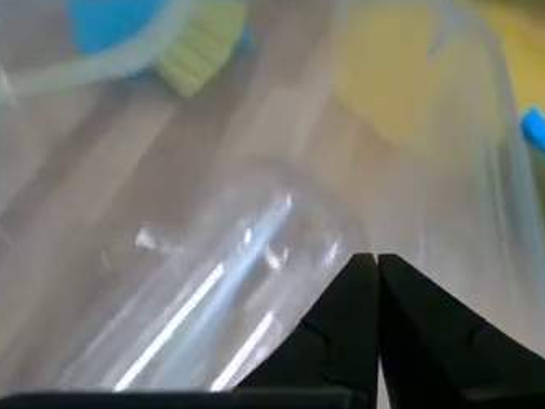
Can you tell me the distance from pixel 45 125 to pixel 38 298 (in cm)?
10.2

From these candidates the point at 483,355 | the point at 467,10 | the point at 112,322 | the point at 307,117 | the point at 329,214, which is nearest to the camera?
the point at 483,355

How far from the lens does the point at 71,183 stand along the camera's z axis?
0.29 m

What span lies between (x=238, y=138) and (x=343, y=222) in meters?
0.08

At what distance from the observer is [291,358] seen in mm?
65

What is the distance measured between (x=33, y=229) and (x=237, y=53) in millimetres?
163

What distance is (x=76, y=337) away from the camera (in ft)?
0.81

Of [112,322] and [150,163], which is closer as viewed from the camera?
[112,322]

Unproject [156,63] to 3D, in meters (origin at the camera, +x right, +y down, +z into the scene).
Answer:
(-0.067, -0.084, 0.321)

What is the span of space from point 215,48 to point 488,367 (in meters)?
0.28

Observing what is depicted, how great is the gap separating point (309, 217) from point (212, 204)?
0.171 feet

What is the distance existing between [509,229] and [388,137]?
0.09 meters

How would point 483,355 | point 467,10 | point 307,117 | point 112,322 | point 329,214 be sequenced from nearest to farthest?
point 483,355
point 112,322
point 329,214
point 307,117
point 467,10

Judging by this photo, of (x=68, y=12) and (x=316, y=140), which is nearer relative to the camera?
(x=316, y=140)

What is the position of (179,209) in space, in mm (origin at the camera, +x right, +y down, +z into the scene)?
(-47, 2, 286)

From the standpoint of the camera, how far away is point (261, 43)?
35.8cm

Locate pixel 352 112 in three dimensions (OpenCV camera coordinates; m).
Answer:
(0.051, -0.058, 0.332)

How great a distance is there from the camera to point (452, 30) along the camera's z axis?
0.38 meters

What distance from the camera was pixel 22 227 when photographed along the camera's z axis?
0.899ft

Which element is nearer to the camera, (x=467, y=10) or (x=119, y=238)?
(x=119, y=238)

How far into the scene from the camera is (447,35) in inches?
14.93

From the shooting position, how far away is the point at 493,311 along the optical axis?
0.883 ft

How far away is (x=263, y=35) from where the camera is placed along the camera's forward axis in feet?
1.19
